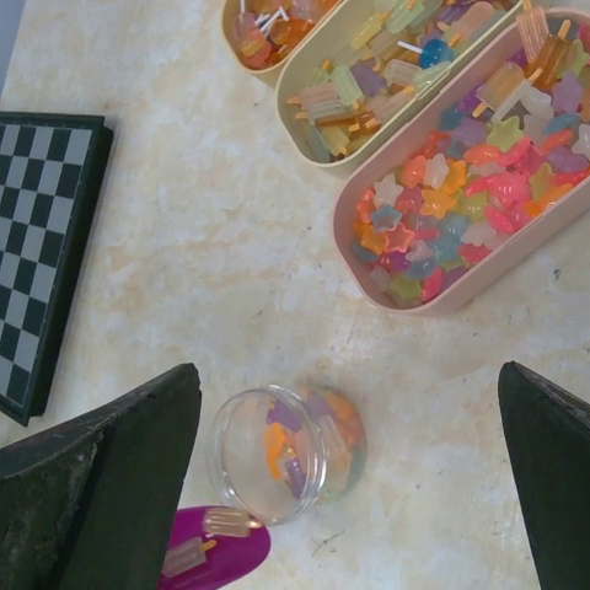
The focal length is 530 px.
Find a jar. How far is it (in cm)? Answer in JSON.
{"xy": [288, 436], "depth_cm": 33.2}
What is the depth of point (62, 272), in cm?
52.5
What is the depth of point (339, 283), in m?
0.380
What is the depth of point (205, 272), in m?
0.450
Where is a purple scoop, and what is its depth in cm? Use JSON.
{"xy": [237, 556], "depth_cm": 28.3}
